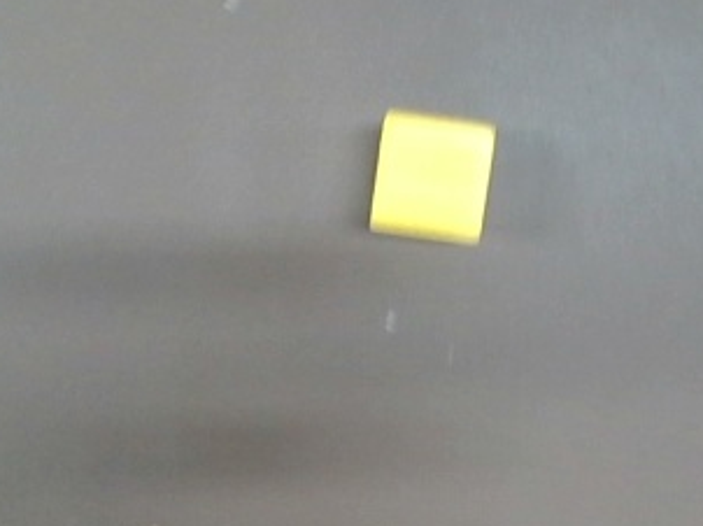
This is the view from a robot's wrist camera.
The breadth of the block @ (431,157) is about 49 millimeters.
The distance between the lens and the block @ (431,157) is 401 millimeters.
